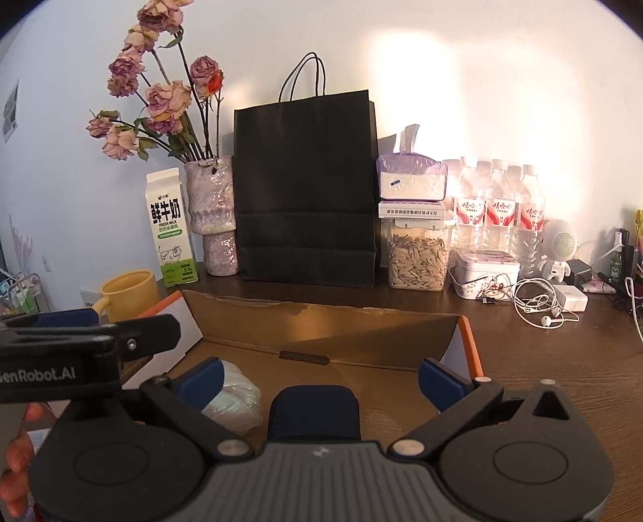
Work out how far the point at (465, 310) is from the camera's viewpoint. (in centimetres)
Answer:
40.8 cm
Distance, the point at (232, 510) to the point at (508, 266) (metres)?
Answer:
0.488 m
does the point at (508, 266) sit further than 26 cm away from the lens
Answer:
Yes
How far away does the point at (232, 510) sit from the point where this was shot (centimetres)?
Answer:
3.7 cm
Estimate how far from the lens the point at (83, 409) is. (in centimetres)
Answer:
7.6 cm
